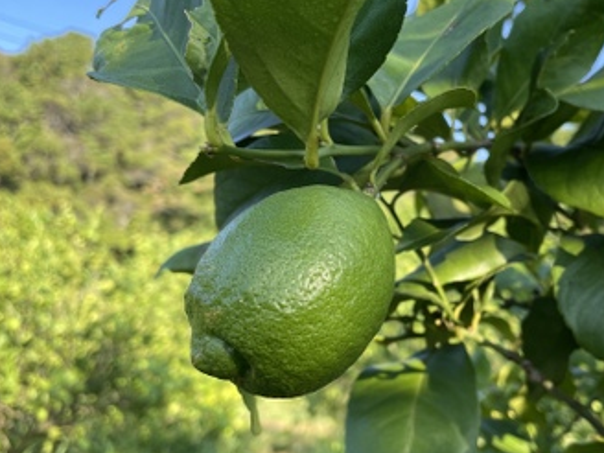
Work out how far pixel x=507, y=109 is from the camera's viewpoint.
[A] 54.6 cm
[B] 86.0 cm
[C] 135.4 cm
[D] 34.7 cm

A

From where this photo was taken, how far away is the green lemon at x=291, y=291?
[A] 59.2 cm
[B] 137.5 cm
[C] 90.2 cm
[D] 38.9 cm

D

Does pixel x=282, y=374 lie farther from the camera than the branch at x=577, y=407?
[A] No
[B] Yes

A

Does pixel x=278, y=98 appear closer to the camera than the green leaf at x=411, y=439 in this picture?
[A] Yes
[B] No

A

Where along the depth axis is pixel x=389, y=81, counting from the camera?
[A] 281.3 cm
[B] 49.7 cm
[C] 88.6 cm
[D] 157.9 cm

B

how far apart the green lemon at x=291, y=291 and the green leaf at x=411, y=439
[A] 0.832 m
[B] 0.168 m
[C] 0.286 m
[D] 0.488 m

B

